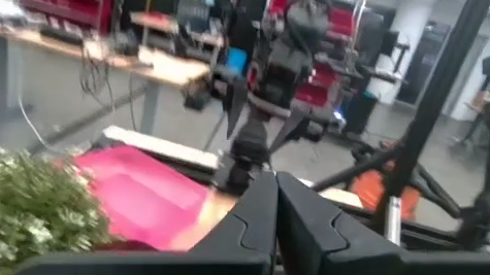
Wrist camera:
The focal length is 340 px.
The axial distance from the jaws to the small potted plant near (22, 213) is 188 mm.
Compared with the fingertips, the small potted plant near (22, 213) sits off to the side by 237 mm left.
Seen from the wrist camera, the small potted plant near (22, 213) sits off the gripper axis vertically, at 137 mm down.
